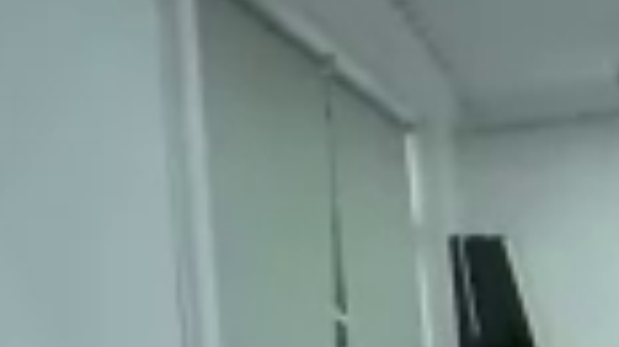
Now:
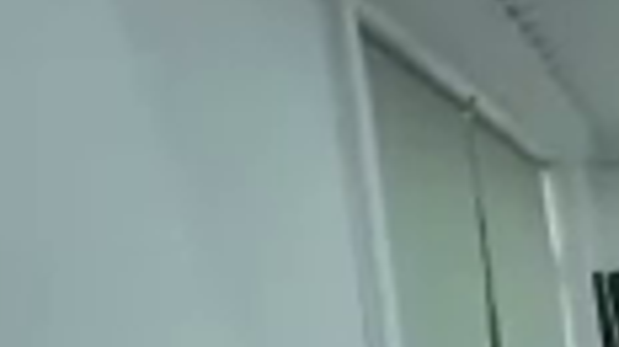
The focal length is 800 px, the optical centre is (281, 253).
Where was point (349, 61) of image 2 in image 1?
[180, 7]
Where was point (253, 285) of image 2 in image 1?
[46, 224]
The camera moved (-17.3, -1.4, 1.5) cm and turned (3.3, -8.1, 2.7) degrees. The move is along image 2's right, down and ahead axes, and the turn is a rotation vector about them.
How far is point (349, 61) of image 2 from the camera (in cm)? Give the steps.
In image 1: (180, 7)
Lens distortion: too large to triangulate
Depth by eye ≈ 201.1 cm
